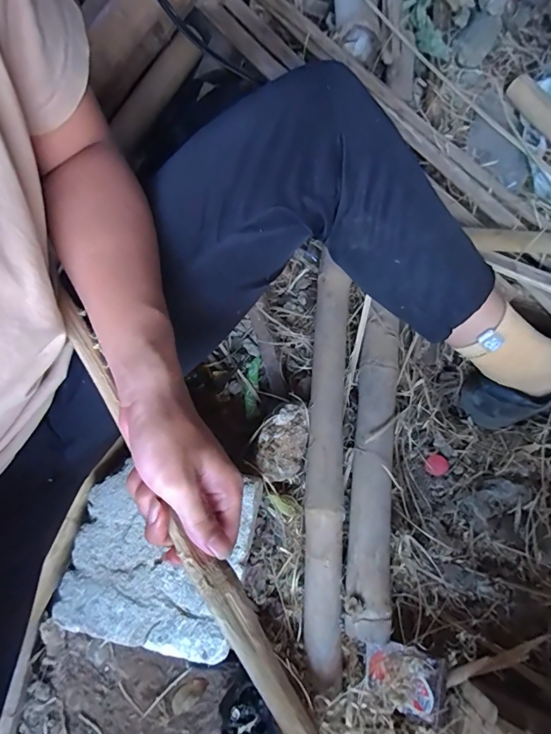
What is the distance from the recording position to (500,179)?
2.249ft

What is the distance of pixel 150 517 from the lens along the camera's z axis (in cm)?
27.4

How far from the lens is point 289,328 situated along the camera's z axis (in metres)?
0.633

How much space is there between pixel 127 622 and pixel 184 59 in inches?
32.88

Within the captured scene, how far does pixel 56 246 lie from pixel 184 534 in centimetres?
25.0

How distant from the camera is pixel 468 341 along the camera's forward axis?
0.510 meters

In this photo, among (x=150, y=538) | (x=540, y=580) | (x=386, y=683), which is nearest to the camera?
(x=150, y=538)

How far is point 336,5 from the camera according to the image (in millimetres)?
733

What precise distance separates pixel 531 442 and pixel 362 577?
29.7 centimetres

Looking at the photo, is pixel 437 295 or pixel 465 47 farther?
pixel 465 47

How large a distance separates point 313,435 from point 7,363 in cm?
37.0

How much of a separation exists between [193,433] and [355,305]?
425 mm

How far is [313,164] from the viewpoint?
368 millimetres

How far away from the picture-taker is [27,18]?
0.250 meters

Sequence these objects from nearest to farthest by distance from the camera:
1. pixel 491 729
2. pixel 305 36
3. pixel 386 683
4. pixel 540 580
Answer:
pixel 491 729
pixel 386 683
pixel 540 580
pixel 305 36

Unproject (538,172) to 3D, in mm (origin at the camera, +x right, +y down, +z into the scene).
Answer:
(442, -326, 687)

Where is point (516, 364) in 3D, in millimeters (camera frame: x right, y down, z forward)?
(303, -3, 515)

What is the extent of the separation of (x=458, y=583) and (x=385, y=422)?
23.2 cm

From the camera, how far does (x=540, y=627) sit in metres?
0.511

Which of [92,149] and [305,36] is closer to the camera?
[92,149]

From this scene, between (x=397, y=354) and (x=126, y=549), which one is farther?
(x=397, y=354)

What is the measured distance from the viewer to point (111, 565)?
1.485 ft

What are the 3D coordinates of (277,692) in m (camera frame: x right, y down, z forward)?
(0.001, 0.188, 0.237)
